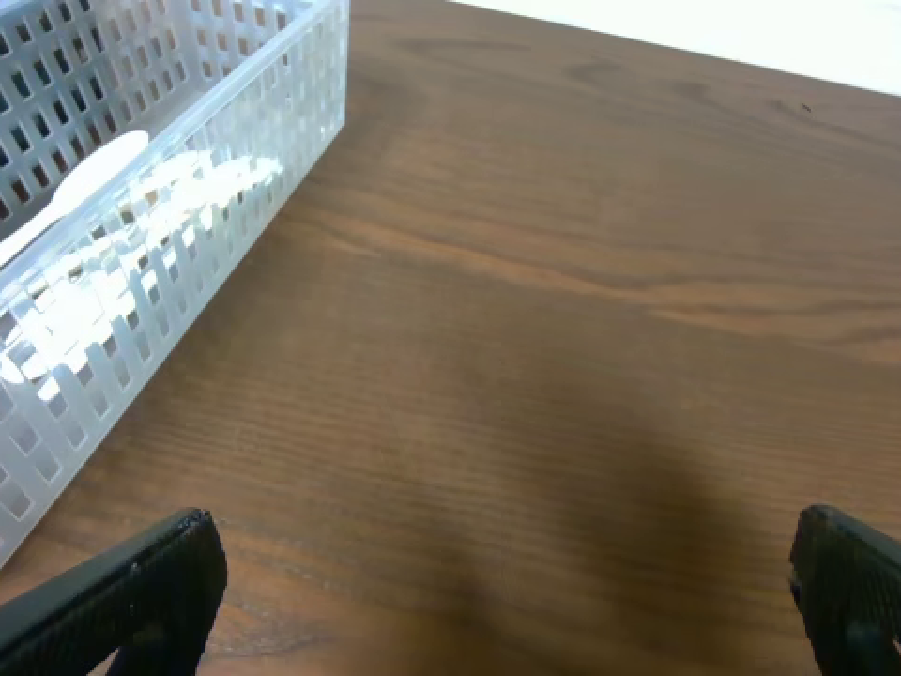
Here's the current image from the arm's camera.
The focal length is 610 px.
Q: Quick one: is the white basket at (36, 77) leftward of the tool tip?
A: yes
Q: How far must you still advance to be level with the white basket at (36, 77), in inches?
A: 9.7 inches
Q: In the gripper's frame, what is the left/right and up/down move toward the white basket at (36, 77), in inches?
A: left 8.9 inches / up 2.5 inches
